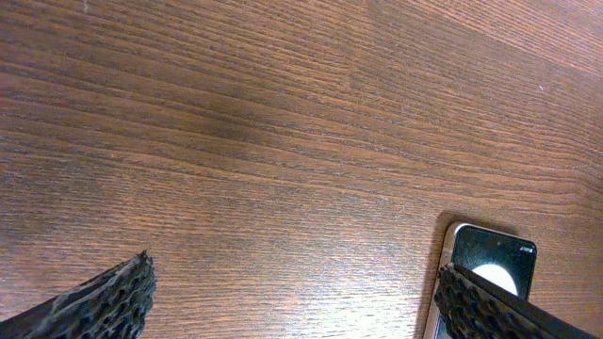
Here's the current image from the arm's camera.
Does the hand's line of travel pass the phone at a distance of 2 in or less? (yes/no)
no
